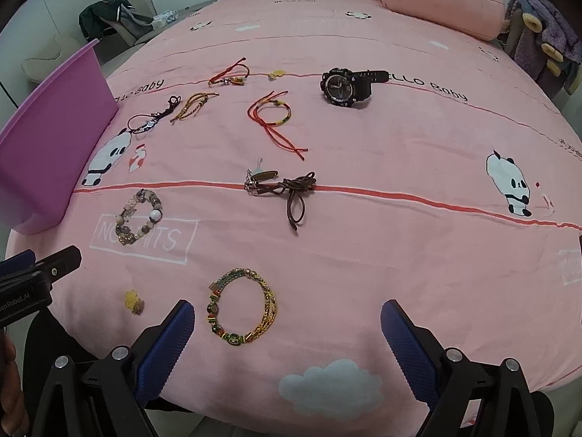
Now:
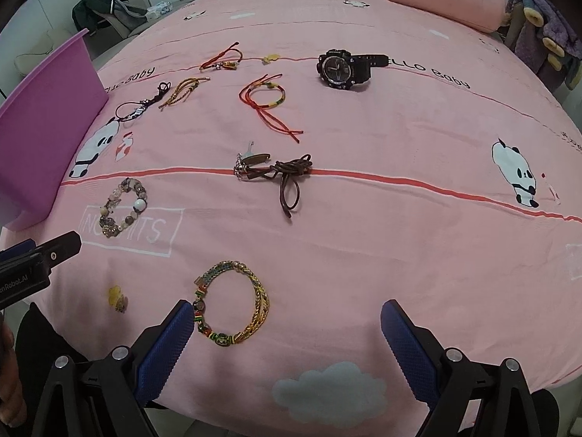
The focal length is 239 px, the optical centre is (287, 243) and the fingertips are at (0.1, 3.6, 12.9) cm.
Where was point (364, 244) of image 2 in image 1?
[363, 254]
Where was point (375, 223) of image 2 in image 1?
[373, 235]
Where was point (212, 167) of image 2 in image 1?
[223, 181]
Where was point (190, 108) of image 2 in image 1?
[201, 123]
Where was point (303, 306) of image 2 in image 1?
[308, 309]
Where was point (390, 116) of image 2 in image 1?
[389, 133]
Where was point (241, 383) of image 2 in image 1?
[250, 379]
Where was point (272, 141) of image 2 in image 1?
[279, 158]
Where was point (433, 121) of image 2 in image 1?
[430, 136]
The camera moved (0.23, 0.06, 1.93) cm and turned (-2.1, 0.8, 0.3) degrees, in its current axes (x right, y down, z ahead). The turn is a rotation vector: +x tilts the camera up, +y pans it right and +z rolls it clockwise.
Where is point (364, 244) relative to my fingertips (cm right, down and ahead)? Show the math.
Same point in image 1: (363, 254)
Lens distortion: small
Corrected for the turn = (363, 254) rotated by (2.1, -0.8, -0.3) degrees = (359, 245)
Parallax in x = 359 - 364 = -5 px, too small to triangulate
Depth ≈ 16.2 cm
Right of the camera ≈ 5.4 cm
Down from the camera ≈ 0.1 cm
Offset = (right, down, depth) - fingertips = (5.4, 0.1, 16.2) - (0.1, 3.6, 12.9) = (5.3, -3.5, 3.3) cm
Between the fingers? no
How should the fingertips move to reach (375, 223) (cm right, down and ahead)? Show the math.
Same point in image 1: (373, 235)
Lens distortion: small
Corrected for the turn = (373, 235) rotated by (2.1, -0.8, -0.3) degrees = (369, 226)
Parallax in x = 369 - 375 = -6 px, too small to triangulate
Depth ≈ 16.7 cm
Right of the camera ≈ 6.5 cm
Down from the camera ≈ -1.5 cm
Offset = (right, down, depth) - fingertips = (6.5, -1.5, 16.7) - (0.1, 3.6, 12.9) = (6.4, -5.1, 3.8) cm
Between the fingers? no
